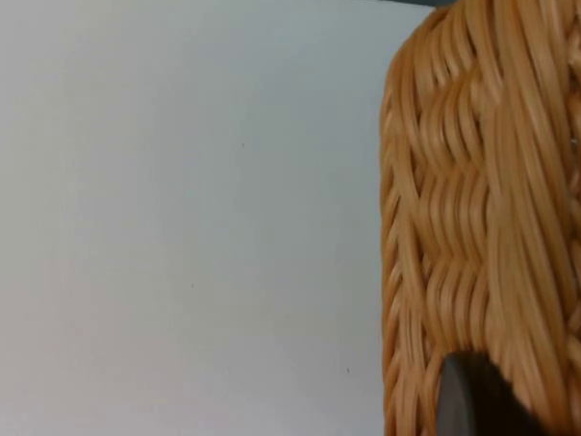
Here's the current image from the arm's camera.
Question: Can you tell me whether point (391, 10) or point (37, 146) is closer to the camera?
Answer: point (37, 146)

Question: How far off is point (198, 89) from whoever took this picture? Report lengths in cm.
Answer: about 31.6cm

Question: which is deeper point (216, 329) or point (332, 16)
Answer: point (332, 16)

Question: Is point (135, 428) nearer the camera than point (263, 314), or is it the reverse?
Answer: point (135, 428)

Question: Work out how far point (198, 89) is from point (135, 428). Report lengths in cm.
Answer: about 17.1cm

